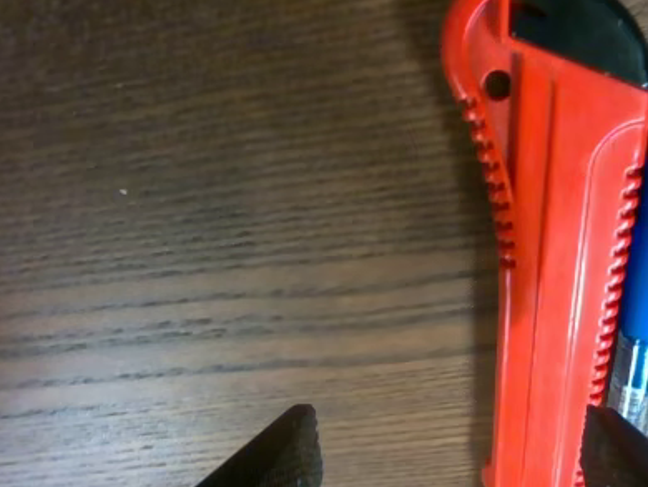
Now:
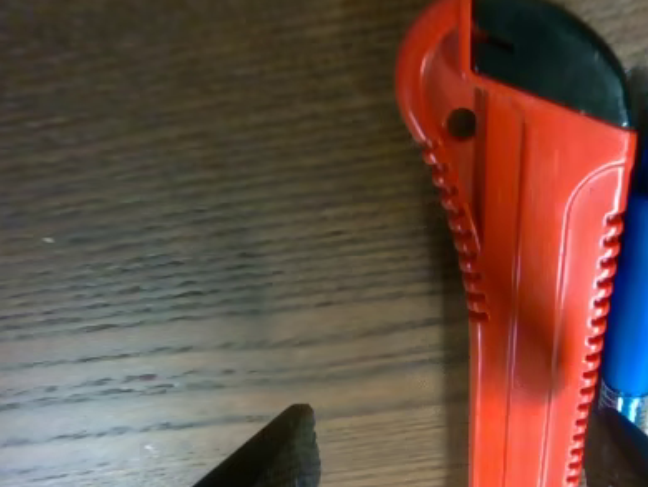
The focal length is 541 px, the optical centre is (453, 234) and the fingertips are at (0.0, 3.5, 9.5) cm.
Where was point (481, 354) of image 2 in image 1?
[509, 300]
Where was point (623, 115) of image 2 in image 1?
[643, 77]
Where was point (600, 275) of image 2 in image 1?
[620, 226]
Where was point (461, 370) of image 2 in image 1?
[490, 320]
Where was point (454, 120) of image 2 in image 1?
[491, 83]
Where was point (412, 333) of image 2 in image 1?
[446, 284]
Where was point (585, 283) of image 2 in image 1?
[606, 233]
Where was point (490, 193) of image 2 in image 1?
[523, 148]
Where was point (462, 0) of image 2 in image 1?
out of view
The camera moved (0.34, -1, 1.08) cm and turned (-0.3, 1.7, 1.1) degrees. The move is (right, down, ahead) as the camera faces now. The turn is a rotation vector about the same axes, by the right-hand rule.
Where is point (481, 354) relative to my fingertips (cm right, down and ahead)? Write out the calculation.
Match in image 1: (509, 300)
Lens distortion: small
Without the rotation = (509, 300) rotated by (0.3, -1.7, -1.1) degrees = (494, 296)
Disparity in y = 296 - 354 = -58 px
Pixels from centre = 296 - 234 = 62 px
Depth = (focal length * move down - pixels from centre * move ahead) / disparity = (541 * (-1) - 62 * 1.08) / (-58) = (-541 - 66.96) / (-58) = -607.96 / (-58) = 10.5 cm
Right of the camera = (x - centre x) * depth / focal length = (481 - 453) * 10.5 / 541 = 0.5 cm
Down from the camera = (y - centre y) * depth / focal length = (354 - 234) * 10.5 / 541 = 2.3 cm
Offset = (right, down, depth) - fingertips = (0.5, 2.3, 10.5) - (0.0, 3.5, 9.5) = (0.5, -1.2, 1.0) cm
If I closed now, would that point be between the fingertips? maybe
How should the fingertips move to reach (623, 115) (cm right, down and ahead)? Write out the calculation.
Match in image 1: (643, 77)
Lens distortion: small
Without the rotation = (643, 77) rotated by (0.3, -1.7, -1.1) degrees = (622, 72)
Disparity in y = 72 - 115 = -43 px
Pixels from centre = 72 - 234 = -162 px
Depth = (focal length * move down - pixels from centre * move ahead) / disparity = (541 * (-1) - (-162) * 1.08) / (-43) = (-541 - (-174.96)) / (-43) = -366.04 / (-43) = 8.5 cm
Right of the camera = (x - centre x) * depth / focal length = (623 - 453) * 8.5 / 541 = 2.7 cm
Down from the camera = (y - centre y) * depth / focal length = (115 - 234) * 8.5 / 541 = -1.9 cm
Offset = (right, down, depth) - fingertips = (2.7, -1.9, 8.5) - (0.0, 3.5, 9.5) = (2.7, -5.4, -1.0) cm
If I closed now, would that point be between the fingertips? no
